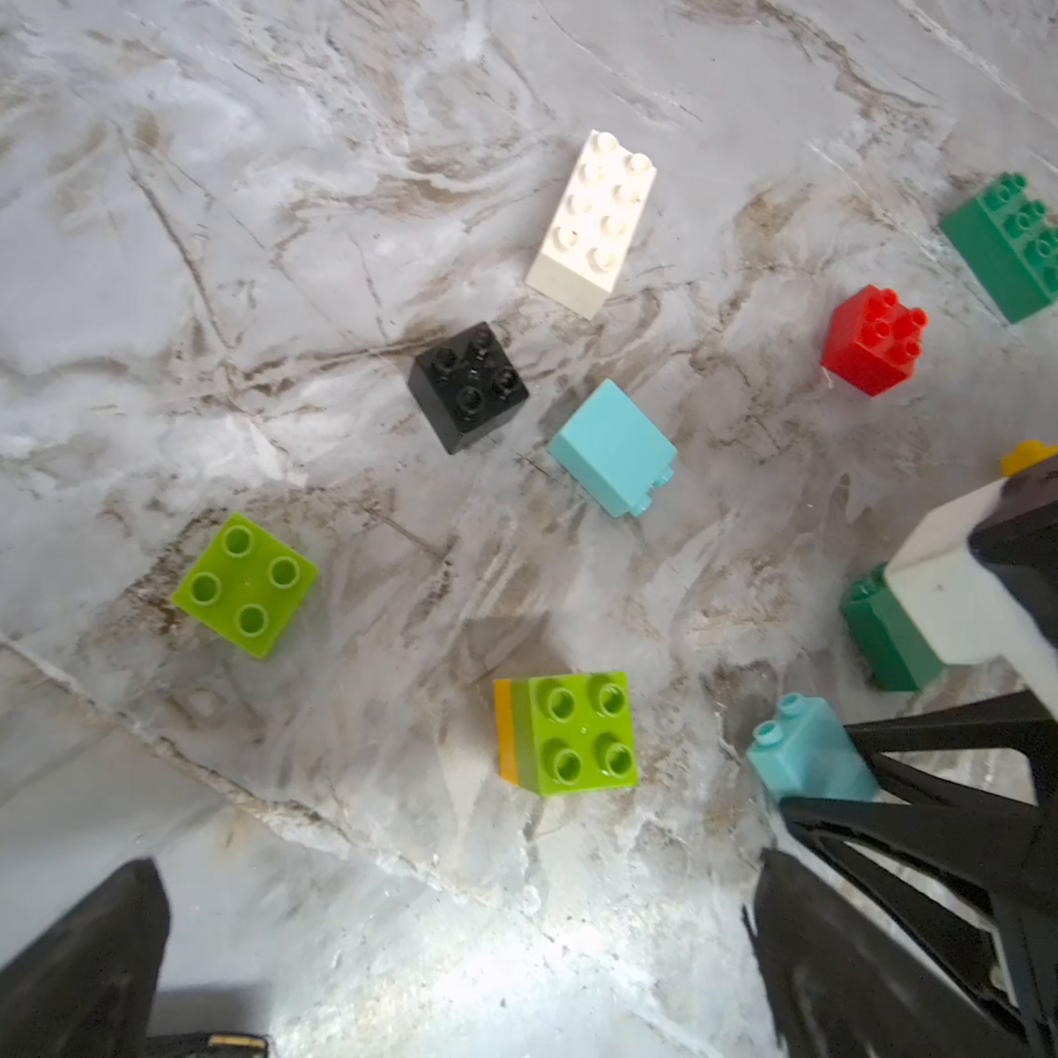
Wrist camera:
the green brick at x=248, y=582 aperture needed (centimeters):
3.1
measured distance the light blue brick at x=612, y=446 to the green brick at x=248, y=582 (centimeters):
13.7
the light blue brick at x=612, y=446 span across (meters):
0.040
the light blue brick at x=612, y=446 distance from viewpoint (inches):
8.8
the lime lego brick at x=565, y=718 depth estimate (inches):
6.7
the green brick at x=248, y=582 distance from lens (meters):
0.179
